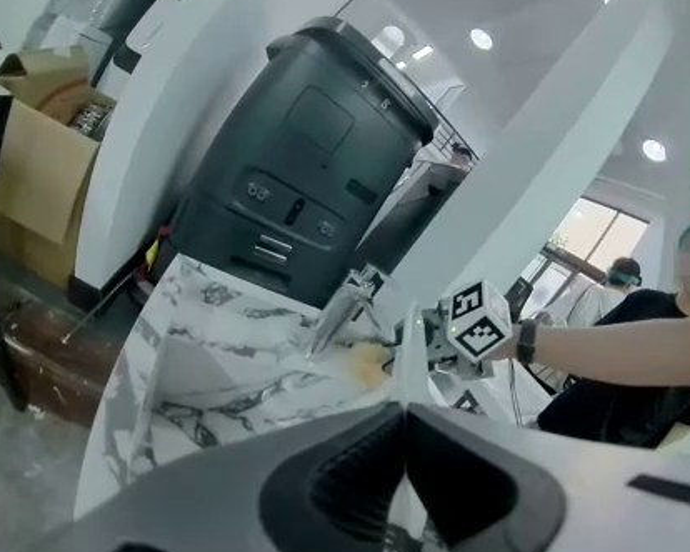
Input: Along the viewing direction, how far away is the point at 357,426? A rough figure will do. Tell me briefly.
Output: Roughly 0.08 m from the viewpoint.
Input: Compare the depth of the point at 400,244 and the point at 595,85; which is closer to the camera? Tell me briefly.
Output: The point at 595,85 is closest.
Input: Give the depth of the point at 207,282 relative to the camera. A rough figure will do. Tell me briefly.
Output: 0.33 m, roughly.
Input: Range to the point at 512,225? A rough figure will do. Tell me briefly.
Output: The depth is 0.50 m.
